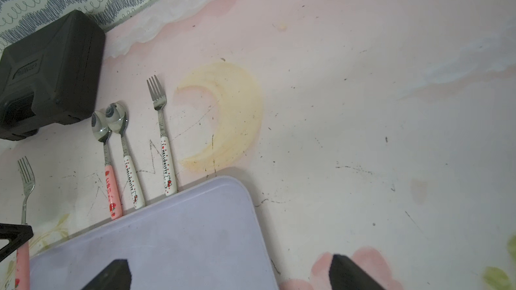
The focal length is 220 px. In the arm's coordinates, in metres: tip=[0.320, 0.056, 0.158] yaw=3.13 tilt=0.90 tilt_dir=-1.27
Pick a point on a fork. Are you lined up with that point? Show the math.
Fork: at (157, 93)
Where the gripper would land, going straight down: (280, 251)
Offset right in the image ≈ -0.176 m
Offset up in the image ≈ 0.213 m
Image right, in the arm's axes = (cos(yaw), sin(yaw)) = (cos(3.13), sin(3.13)) = (-1.000, 0.012)
Image up, in the arm's axes = (-sin(yaw), cos(yaw)) = (-0.012, -1.000)
Move = offset right * image right + offset up * image up = -0.176 * (-1.000, 0.012) + 0.213 * (-0.012, -1.000) = (0.173, -0.215) m
New position = tip + move = (0.320, 0.056) + (0.173, -0.215) = (0.493, -0.159) m
Distance to move = sqrt(0.173^2 + (-0.215)^2) = 0.276 m
Lined up (within 0.02 m)? 0.276 >= 0.02, so no
